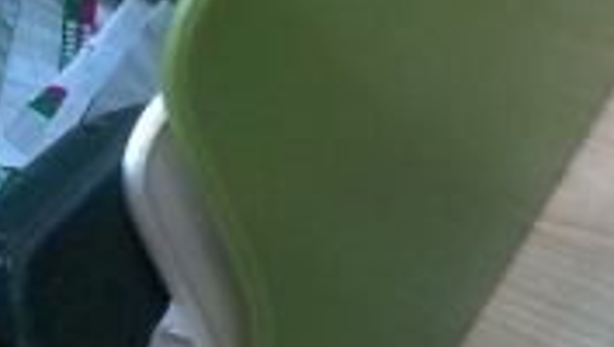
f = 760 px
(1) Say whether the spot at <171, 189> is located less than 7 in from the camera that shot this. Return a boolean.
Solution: true
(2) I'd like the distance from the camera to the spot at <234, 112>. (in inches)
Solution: approx. 3.4 in
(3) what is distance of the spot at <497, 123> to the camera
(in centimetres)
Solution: approx. 14.8 cm
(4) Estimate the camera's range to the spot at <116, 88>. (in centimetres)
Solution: approx. 16.7 cm
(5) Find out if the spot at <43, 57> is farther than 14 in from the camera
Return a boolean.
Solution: false
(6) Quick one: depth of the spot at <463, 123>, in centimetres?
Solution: approx. 13.5 cm
